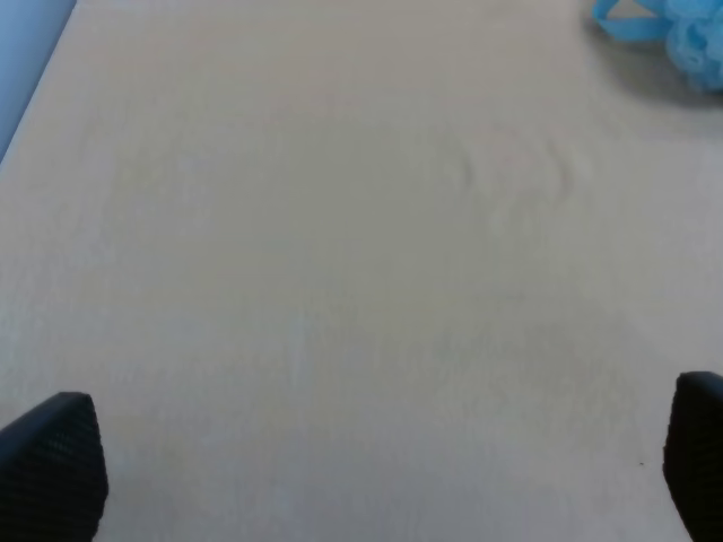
The point at (404, 143) vs the point at (363, 413), which is nearer the lens? Return JSON.
=> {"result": "point at (363, 413)"}
Can you tell how far the point at (632, 356) is from the camera in inches? Return JSON.
=> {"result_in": 15.5}
Relative to the camera, is the point at (489, 429) farther off than the point at (68, 217)? Return JSON.
=> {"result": false}
